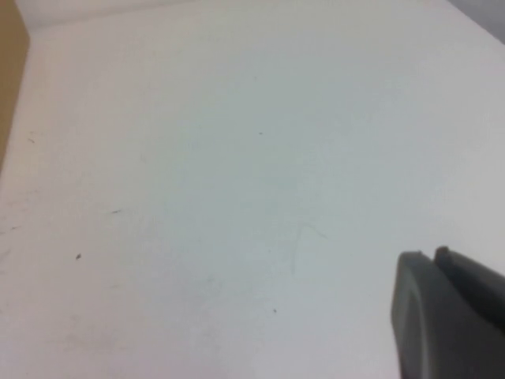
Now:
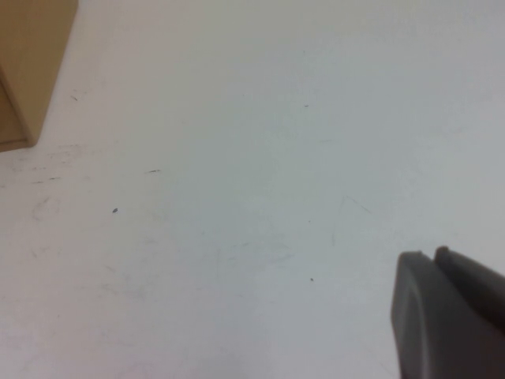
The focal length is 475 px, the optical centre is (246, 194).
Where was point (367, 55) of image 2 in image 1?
[317, 79]
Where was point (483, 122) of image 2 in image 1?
[428, 141]
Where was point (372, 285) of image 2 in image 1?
[332, 313]
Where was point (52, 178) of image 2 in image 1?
[13, 227]
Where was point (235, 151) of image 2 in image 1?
[195, 185]
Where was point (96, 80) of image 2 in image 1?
[53, 121]
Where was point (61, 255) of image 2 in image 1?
[25, 308]
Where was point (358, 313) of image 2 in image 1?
[320, 343]
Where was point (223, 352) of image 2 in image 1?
out of view
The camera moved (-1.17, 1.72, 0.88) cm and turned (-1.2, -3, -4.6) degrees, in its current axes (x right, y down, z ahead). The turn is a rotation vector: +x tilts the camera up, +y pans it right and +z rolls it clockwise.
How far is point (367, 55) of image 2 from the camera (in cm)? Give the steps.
Same point in image 1: (317, 79)
Lens distortion: small
Without the rotation = (317, 79) rotated by (1.2, 3, 4.6) degrees = (353, 74)
Shift in y = 74 - 55 = 19 px
Pixels from centre = 74 - 194 = -120 px
Depth = (focal length * move down - pixels from centre * move ahead) / shift = (475 * 1.72 - (-120) * 0.88) / 19 = (817 - (-105.6)) / 19 = 922.6 / 19 = 48.6 cm
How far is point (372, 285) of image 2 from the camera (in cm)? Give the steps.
Same point in image 1: (332, 313)
Lens distortion: small
Without the rotation = (332, 313) rotated by (1.2, 3, 4.6) degrees = (348, 311)
Shift in y = 311 - 285 = 26 px
Pixels from centre = 311 - 194 = 117 px
Depth = (focal length * move down - pixels from centre * move ahead) / shift = (475 * 1.72 - 117 * 0.88) / 26 = (817 - 102.96) / 26 = 714.04 / 26 = 27.5 cm
